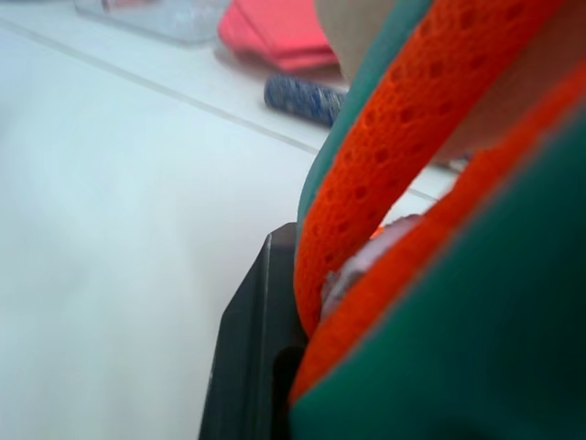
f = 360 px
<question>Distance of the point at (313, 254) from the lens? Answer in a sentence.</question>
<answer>Looking through the camera, the point at (313, 254) is about 6.1 centimetres away.</answer>
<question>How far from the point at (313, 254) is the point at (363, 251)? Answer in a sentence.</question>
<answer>The real-world distance between the point at (363, 251) and the point at (313, 254) is approximately 0.8 centimetres.</answer>
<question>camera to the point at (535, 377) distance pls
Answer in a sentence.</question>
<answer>The camera depth at the point at (535, 377) is 5.2 centimetres.</answer>
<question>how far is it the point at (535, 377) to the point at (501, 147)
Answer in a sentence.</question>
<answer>A string stretched from the point at (535, 377) to the point at (501, 147) would measure 3.4 centimetres.</answer>
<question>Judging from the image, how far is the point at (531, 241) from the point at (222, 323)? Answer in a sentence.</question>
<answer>A straight line from the point at (531, 241) to the point at (222, 323) would be 5.1 centimetres long.</answer>
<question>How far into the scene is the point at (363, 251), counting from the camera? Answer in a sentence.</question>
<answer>The point at (363, 251) appears at a camera distance of 6.1 centimetres.</answer>
